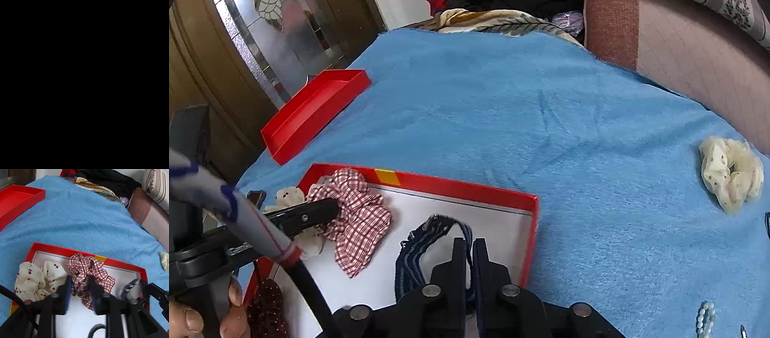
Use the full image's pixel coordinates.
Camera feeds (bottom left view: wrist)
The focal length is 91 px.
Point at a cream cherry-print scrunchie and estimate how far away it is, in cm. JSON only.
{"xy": [34, 277], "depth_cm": 10.0}
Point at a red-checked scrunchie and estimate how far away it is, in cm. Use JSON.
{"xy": [90, 269], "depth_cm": 12.9}
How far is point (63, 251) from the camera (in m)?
0.16
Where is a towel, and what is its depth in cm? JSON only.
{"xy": [74, 217], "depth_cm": 23.4}
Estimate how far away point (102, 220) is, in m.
0.26
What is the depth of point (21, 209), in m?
0.19
